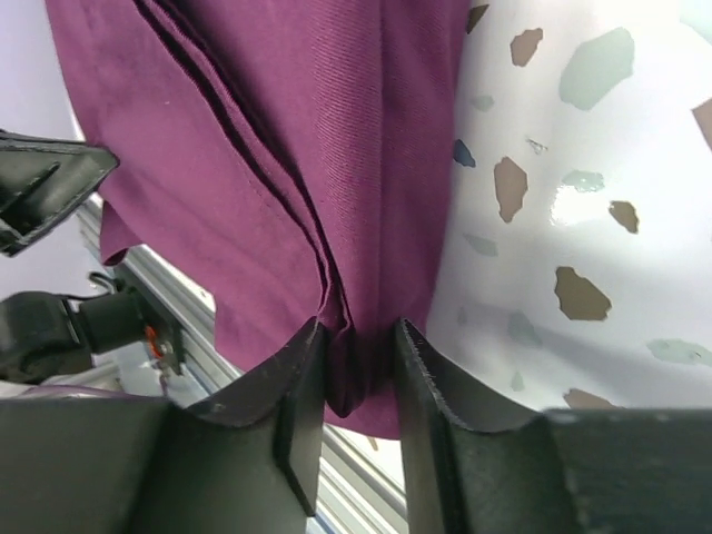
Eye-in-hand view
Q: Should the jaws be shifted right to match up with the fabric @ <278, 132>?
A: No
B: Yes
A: A
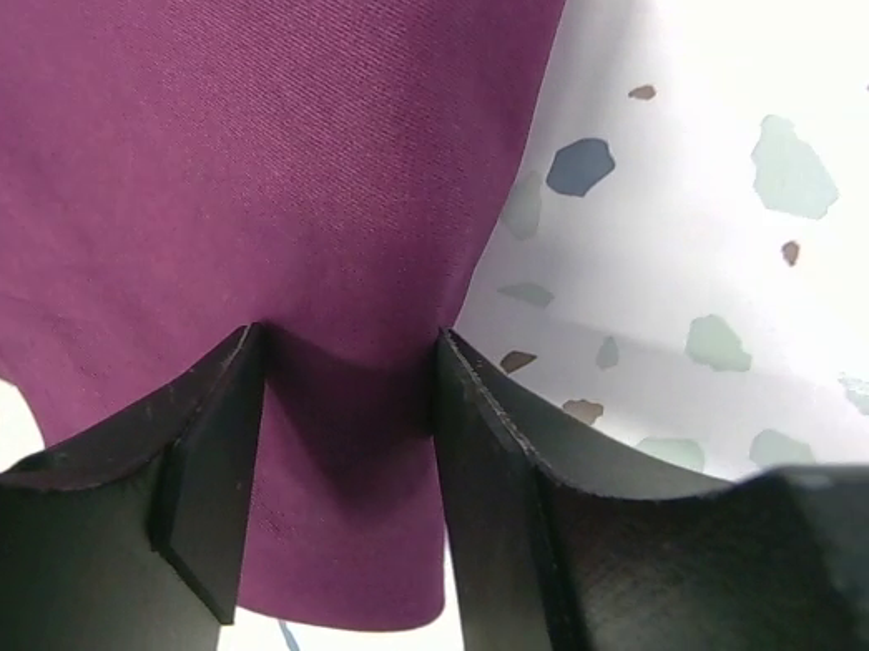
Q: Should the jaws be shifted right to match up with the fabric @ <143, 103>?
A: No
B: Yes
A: A
